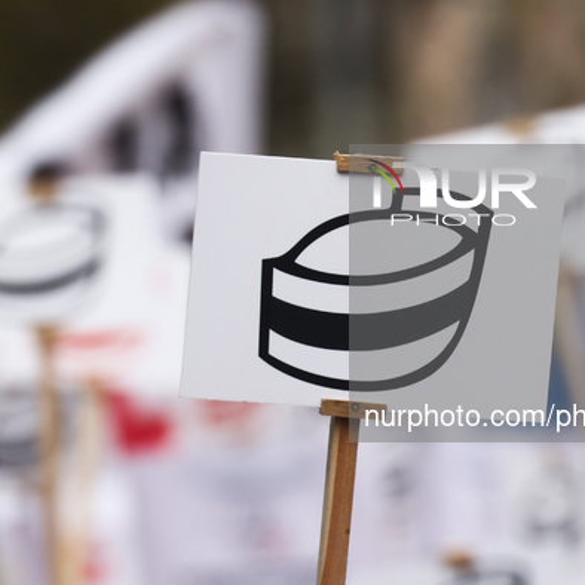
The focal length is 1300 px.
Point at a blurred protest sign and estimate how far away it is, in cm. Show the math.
Location: (345, 316)
Opposite edges: (193, 275), (553, 305)
Size in the image = sqrt((553 - 193)^2 + (305 - 275)^2) = 361 px
Real size: about 41.0 cm
Depth = focal length * real size / size in the image = 1300 * 41.0 / 361 = 147.6 cm
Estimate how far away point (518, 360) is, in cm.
146.9
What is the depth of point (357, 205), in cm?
148.8
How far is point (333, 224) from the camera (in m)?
1.49
